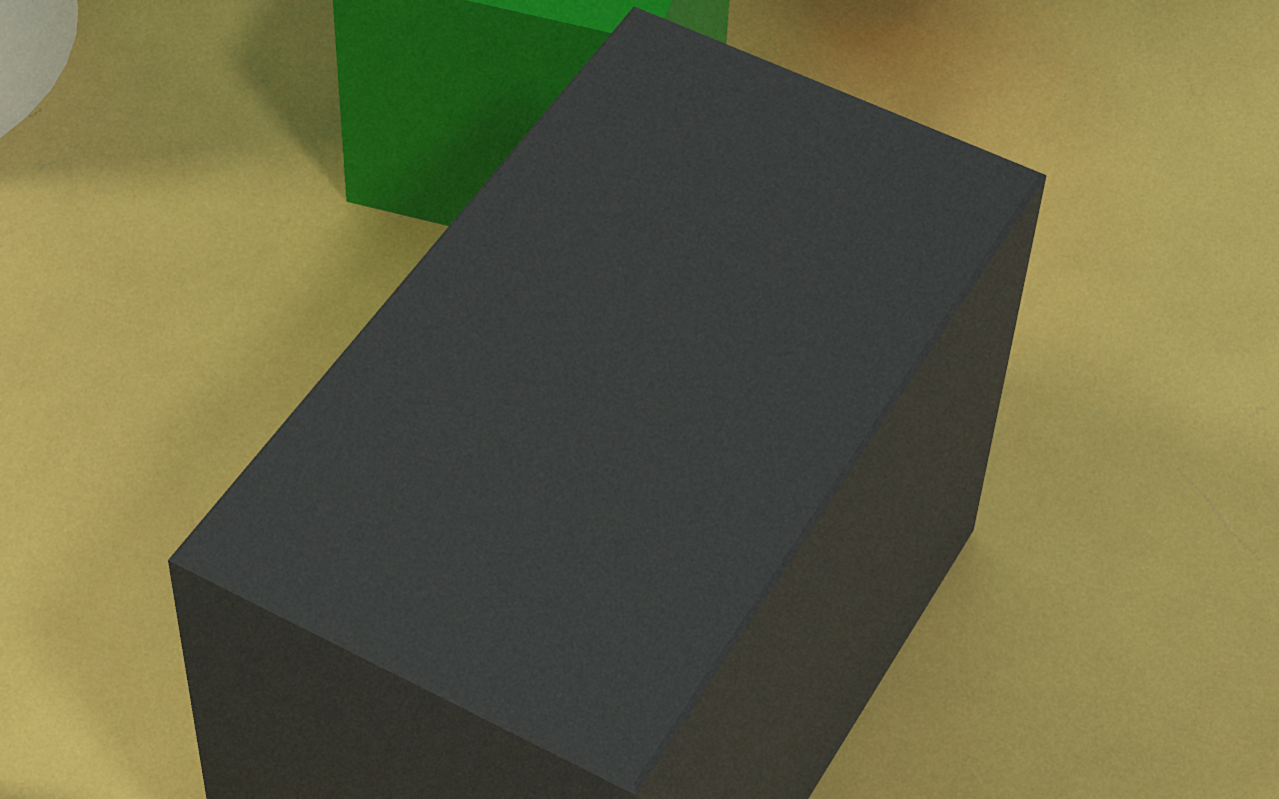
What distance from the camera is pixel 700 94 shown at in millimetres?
413

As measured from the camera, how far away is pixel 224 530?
36.0 centimetres

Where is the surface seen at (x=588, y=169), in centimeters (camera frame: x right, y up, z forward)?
(-0.7, 3.3, 40.2)

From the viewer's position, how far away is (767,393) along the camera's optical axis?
0.377 m

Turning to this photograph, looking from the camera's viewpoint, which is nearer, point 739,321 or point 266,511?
point 266,511

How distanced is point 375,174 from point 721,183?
0.121 metres

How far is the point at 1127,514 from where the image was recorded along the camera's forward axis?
0.475 meters

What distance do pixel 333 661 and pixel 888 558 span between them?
9.8cm

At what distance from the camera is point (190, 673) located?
1.236 feet

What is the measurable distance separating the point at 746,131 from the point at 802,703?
0.270ft

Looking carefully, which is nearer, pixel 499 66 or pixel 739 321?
pixel 739 321

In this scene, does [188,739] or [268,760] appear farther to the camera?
[188,739]

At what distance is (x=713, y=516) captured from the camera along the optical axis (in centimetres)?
36.4

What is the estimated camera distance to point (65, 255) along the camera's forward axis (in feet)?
1.655

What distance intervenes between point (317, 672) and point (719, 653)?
51 millimetres

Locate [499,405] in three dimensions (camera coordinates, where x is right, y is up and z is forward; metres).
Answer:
(-0.019, -0.001, 0.374)

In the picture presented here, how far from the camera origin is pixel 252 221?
0.511 meters
